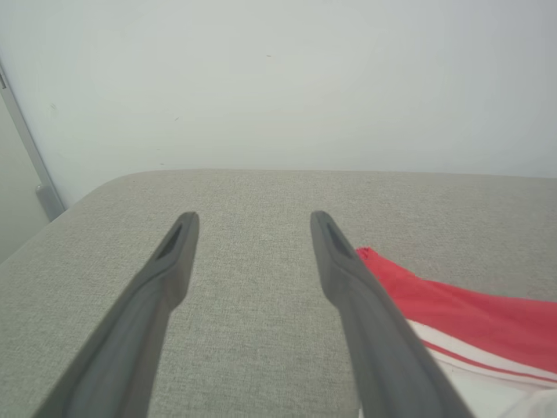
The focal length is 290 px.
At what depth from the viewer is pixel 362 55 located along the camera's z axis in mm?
520

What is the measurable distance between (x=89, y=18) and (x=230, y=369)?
0.682m

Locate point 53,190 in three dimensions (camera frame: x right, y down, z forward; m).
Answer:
(-0.637, -0.051, 0.761)

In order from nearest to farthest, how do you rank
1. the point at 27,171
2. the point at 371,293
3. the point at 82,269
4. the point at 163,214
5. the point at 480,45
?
the point at 371,293 → the point at 82,269 → the point at 163,214 → the point at 480,45 → the point at 27,171

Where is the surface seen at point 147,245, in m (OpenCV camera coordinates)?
(-0.146, 0.040, 0.311)

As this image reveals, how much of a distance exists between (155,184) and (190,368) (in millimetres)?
321

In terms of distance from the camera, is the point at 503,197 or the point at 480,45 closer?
the point at 503,197

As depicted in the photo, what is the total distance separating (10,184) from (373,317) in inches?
35.09

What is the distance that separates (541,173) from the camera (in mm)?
607

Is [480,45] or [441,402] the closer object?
[441,402]

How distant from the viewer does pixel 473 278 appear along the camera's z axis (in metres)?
0.257

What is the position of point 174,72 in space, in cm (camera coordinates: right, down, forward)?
(-21.5, -28.4, 56.7)

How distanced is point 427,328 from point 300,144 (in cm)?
47.3

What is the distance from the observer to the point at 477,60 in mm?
507

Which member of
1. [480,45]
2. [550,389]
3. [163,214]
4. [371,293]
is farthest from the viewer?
[480,45]

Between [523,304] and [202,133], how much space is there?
604 mm

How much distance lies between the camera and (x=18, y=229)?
2.225ft

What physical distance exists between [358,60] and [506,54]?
26.1cm

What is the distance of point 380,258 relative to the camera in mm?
278

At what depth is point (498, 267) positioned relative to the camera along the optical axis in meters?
0.267

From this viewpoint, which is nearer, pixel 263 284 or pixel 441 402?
pixel 441 402

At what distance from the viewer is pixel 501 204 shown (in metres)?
0.360

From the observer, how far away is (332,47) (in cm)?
51.8
